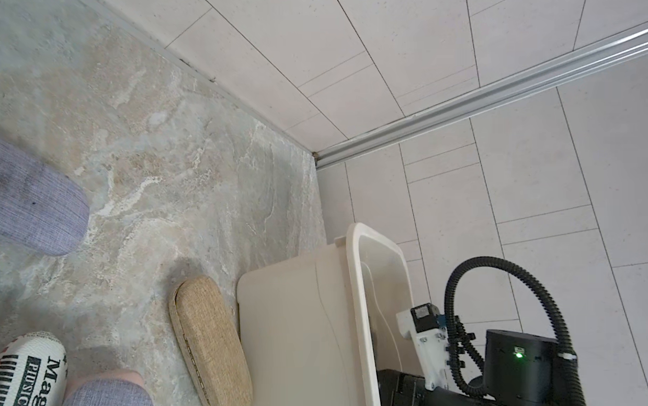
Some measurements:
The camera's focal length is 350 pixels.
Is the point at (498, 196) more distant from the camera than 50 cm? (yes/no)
Yes.

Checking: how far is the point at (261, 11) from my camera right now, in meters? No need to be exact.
~0.45 m.

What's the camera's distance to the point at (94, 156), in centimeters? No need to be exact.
~29 cm.

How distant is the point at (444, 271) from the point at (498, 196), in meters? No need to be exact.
~0.16 m.

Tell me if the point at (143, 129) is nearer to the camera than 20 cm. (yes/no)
No.

